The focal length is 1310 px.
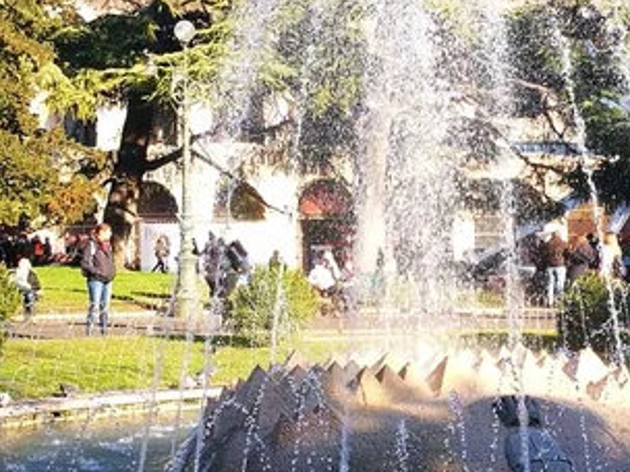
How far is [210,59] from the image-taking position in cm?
2442

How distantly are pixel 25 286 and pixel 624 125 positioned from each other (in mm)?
11341

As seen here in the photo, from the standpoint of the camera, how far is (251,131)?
1152 inches

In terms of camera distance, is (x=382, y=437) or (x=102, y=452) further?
(x=102, y=452)

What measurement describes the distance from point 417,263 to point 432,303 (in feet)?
15.1

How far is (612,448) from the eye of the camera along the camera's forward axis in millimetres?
5962

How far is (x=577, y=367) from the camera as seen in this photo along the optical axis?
6.59m

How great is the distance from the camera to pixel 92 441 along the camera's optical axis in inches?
376

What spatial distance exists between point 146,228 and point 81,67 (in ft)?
51.9

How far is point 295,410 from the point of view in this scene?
241 inches

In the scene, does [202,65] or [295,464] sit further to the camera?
[202,65]

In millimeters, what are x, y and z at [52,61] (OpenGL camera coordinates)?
(-4868, 3268, -24933)

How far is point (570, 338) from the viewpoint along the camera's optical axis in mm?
13682

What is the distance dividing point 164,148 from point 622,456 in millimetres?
30863

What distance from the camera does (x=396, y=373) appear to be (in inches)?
243

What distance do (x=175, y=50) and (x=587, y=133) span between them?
8.52m

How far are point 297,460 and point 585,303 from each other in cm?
801

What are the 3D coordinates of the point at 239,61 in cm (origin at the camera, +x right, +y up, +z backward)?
(-143, 333, -2514)

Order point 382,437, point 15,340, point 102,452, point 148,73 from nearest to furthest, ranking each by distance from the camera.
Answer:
point 382,437, point 102,452, point 15,340, point 148,73

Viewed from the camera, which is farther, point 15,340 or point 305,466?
point 15,340

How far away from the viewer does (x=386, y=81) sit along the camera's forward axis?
81.8ft

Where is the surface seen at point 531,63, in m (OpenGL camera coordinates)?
(4.26, 3.41, -25.62)

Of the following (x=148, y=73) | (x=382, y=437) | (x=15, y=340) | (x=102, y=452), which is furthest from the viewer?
(x=148, y=73)
